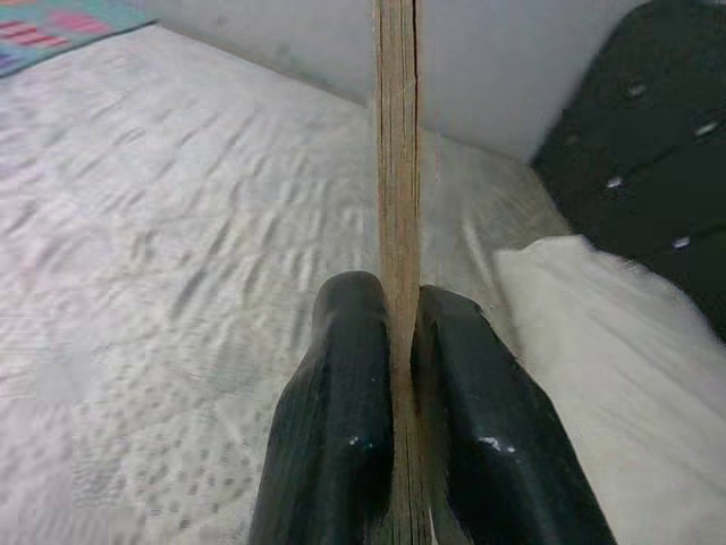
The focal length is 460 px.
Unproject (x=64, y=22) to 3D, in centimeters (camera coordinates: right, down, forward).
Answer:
(-68.7, -56.1, 103.3)

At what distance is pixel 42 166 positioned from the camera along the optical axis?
649 millimetres

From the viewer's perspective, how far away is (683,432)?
1.560 feet

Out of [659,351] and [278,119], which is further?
[278,119]

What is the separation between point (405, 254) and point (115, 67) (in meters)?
1.110

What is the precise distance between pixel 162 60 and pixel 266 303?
0.795 metres

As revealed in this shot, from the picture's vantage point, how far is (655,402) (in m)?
0.501

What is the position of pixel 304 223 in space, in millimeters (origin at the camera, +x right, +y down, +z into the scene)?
(-108, -81, 771)

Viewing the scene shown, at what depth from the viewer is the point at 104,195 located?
64.8 cm

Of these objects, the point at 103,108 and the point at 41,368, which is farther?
the point at 103,108

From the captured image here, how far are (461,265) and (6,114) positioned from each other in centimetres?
78.7

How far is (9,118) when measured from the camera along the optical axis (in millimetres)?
709

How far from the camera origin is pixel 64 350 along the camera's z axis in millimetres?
453

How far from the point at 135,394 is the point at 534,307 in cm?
53.4

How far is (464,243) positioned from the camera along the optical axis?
36.60 inches

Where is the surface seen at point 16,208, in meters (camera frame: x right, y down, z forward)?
(-0.441, -0.079, 0.573)

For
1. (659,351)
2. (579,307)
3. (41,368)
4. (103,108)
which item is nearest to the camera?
(41,368)

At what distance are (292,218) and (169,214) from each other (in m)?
0.192

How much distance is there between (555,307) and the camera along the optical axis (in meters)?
0.655

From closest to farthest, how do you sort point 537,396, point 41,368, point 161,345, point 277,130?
1. point 537,396
2. point 41,368
3. point 161,345
4. point 277,130

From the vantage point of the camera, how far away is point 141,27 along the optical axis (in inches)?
46.62

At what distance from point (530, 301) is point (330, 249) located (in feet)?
1.053

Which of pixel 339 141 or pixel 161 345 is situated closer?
pixel 161 345
